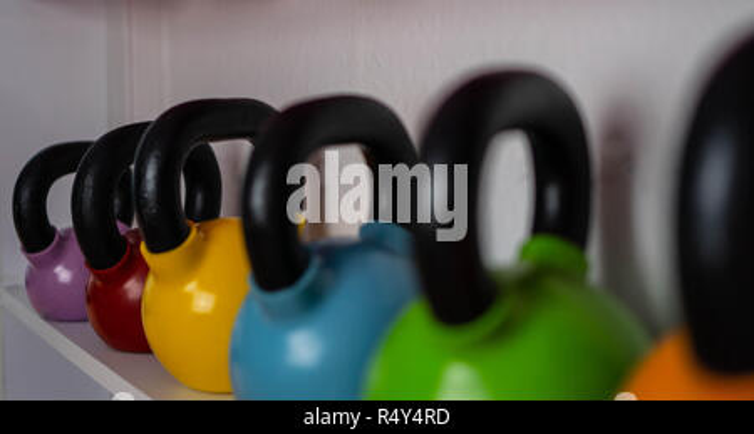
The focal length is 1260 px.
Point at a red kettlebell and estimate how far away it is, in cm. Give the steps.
Pixel: (124, 248)
Edge pixels: (103, 339), (149, 123)
Apparent size = √((149 - 103)² + (339 - 123)²) = 221 px
Actual size ≈ 20.0 cm
Distance = focal length × actual size / apparent size = 1260 × 20.0 / 221 = 114.0 cm
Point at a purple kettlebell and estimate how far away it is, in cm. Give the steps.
Pixel: (51, 242)
Edge pixels: (56, 144), (57, 320)
Apparent size = √((57 - 56)² + (320 - 144)²) = 176 px
Actual size ≈ 18.4 cm
Distance = focal length × actual size / apparent size = 1260 × 18.4 / 176 = 131.7 cm
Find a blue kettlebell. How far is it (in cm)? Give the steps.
Pixel: (325, 277)
Edge pixels: (299, 397), (346, 96)
Apparent size = √((346 - 299)² + (397 - 96)²) = 305 px
Actual size ≈ 20.3 cm
Distance = focal length × actual size / apparent size = 1260 × 20.3 / 305 = 83.9 cm
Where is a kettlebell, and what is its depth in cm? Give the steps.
Pixel: (521, 299)
Edge pixels: (501, 396), (521, 74)
Apparent size = √((521 - 501)² + (396 - 74)²) = 323 px
Actual size ≈ 19.8 cm
Distance = focal length × actual size / apparent size = 1260 × 19.8 / 323 = 77.2 cm
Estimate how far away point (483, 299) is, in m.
0.760
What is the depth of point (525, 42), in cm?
100.3
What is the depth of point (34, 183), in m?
1.322
